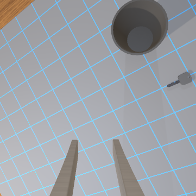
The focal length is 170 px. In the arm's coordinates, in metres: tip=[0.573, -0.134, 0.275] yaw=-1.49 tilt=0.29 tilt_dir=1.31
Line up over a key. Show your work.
Key: at (182, 79)
Where the gripper would land: (128, 94)
Offset right in the picture ≈ 0.102 m
Offset up in the picture ≈ 0.032 m
Picture right, in the arm's axes = (cos(yaw), sin(yaw)) = (cos(-1.49), sin(-1.49)) = (0.081, -0.997)
Picture up, in the arm's axes = (-sin(yaw), cos(yaw)) = (0.997, 0.081)
Move = offset right * picture right + offset up * picture up = 0.102 * (0.081, -0.997) + 0.032 * (0.997, 0.081) = (0.040, -0.099) m
Target = tip + move = (0.573, -0.134) + (0.040, -0.099) = (0.613, -0.233) m
Length of the move = sqrt(0.040^2 + (-0.099)^2) = 0.107 m
Lined up to begin with (within 0.02 m)? 0.107 >= 0.02, so no
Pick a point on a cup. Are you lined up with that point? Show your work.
Cup: at (139, 26)
Where the gripper would land: (128, 94)
Offset right in the picture ≈ 0.022 m
Offset up in the picture ≈ 0.138 m
Picture right, in the arm's axes = (cos(yaw), sin(yaw)) = (cos(-1.49), sin(-1.49)) = (0.081, -0.997)
Picture up, in the arm's axes = (-sin(yaw), cos(yaw)) = (0.997, 0.081)
Move = offset right * picture right + offset up * picture up = 0.022 * (0.081, -0.997) + 0.138 * (0.997, 0.081) = (0.139, -0.011) m
Target = tip + move = (0.573, -0.134) + (0.139, -0.011) = (0.712, -0.145) m
Length of the move = sqrt(0.139^2 + (-0.011)^2) = 0.139 m
Lined up (within 0.02 m)? 0.139 >= 0.02, so no
